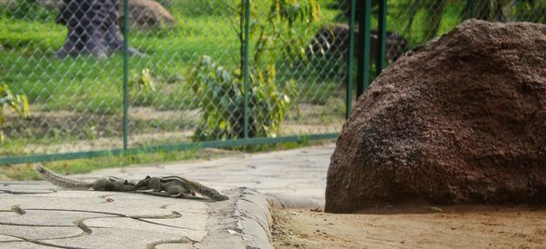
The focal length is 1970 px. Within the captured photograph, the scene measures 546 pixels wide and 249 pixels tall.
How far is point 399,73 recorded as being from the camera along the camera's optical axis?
37.1ft

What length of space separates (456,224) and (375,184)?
1.01 metres

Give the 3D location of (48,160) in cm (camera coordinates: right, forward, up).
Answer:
(-175, 1535, -28)

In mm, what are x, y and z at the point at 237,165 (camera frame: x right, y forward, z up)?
(-294, 16546, -348)

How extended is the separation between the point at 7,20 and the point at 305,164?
2.91m

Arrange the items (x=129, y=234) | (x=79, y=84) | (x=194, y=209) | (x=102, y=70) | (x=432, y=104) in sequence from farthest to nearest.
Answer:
(x=79, y=84), (x=102, y=70), (x=432, y=104), (x=194, y=209), (x=129, y=234)

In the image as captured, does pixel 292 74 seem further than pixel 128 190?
Yes

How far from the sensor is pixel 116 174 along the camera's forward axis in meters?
14.9

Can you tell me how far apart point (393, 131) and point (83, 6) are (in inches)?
447

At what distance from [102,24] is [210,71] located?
86.4 inches

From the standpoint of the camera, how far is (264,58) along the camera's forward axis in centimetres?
1930

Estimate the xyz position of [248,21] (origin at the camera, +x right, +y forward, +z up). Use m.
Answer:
(-0.22, 18.23, 0.96)

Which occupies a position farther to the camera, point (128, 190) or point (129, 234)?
point (128, 190)

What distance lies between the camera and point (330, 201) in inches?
437

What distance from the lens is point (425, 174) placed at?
10.3 meters

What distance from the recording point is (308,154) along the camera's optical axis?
18625mm

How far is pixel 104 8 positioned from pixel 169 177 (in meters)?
13.6

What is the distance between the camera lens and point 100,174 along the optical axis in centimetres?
1502

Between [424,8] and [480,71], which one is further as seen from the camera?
[424,8]

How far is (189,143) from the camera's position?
17.4 meters

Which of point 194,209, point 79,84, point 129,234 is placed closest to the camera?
point 129,234

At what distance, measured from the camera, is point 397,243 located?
8395mm

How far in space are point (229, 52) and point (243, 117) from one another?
4.39 metres
